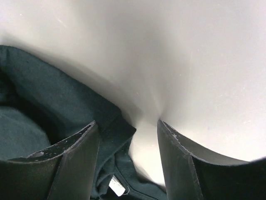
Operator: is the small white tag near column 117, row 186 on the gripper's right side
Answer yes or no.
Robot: No.
